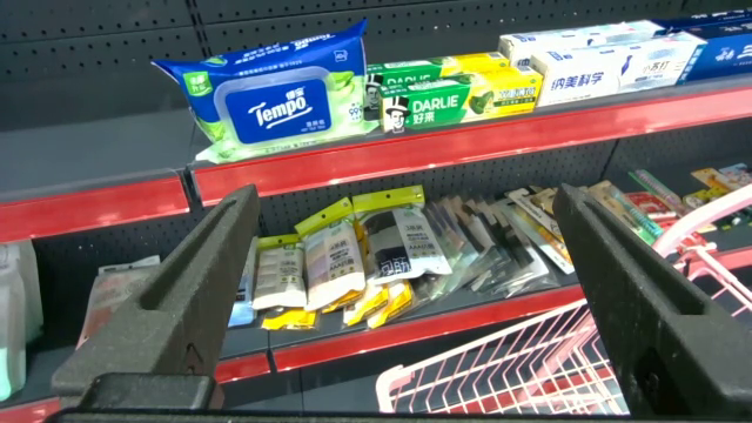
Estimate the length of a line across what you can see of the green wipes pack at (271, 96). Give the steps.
Physical span: about 16.1 cm
Edge pixels: (192, 111), (363, 79)
Span in the image = sqrt((363 - 192)^2 + (111 - 79)^2) = 174 px
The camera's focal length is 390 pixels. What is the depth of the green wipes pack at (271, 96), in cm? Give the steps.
Depth = focal length * physical span / span in the image = 390 * 16.1 / 174 = 36.1 cm
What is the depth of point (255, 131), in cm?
37.6
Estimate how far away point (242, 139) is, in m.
0.379
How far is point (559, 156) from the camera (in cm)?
90.7
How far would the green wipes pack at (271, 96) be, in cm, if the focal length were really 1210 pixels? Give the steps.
Depth = focal length * physical span / span in the image = 1210 * 16.1 / 174 = 112.0 cm
